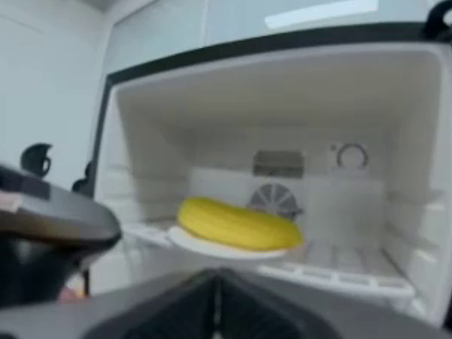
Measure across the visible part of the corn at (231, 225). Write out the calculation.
Actual size ~ 14.8 cm
Opposite edges: (178, 211), (298, 243)
Size in the image = sqrt((298 - 178)**2 + (243 - 211)**2) = 124 px
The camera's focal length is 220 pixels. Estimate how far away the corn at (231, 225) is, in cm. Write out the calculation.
Distance = focal length * actual size / size in the image = 220 * 14.8 / 124 = 26.3 cm
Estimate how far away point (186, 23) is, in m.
1.22
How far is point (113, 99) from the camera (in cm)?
28.5
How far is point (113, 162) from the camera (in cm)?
29.1
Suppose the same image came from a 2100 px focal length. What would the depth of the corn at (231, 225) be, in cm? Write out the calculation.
Distance = focal length * actual size / size in the image = 2100 * 14.8 / 124 = 250.6 cm
